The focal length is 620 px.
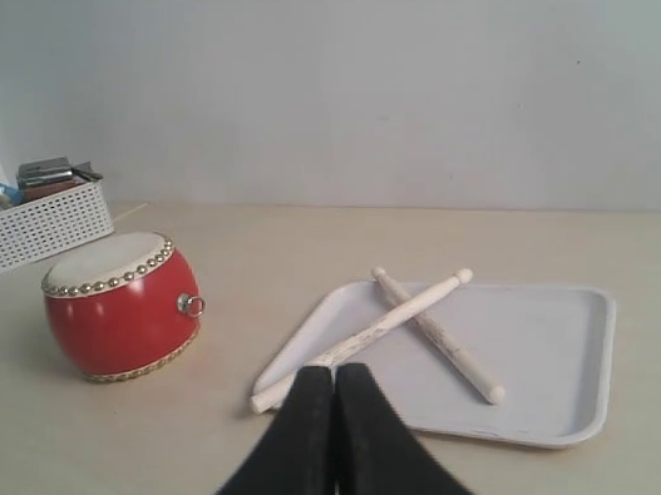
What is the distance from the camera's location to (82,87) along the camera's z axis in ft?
3.476

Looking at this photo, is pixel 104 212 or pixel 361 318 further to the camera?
pixel 104 212

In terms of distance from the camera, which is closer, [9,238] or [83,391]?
[83,391]

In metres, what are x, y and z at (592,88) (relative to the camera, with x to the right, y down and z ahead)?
(0.262, -0.159, 0.624)

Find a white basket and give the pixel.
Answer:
(38, 222)

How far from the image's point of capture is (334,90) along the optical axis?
0.787m

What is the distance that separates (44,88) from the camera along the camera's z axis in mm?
1121

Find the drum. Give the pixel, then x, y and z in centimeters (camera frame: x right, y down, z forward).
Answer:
[122, 305], at (-18.4, 5.1, 54.7)

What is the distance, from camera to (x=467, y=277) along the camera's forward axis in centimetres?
55.8

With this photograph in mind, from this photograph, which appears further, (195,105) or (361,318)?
(195,105)

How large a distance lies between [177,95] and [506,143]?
50.7 cm

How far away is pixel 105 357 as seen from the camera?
56.4cm

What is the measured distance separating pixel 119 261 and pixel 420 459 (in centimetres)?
53.1

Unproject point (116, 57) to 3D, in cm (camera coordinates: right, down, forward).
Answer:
(-33.8, -30.1, 97.3)

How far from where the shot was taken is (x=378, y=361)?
0.513 m

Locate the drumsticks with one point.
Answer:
[425,317]

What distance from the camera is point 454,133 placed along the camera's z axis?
2.388ft

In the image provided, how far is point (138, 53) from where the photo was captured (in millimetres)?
941

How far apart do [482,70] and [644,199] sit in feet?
0.711

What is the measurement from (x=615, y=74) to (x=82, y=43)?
0.801m
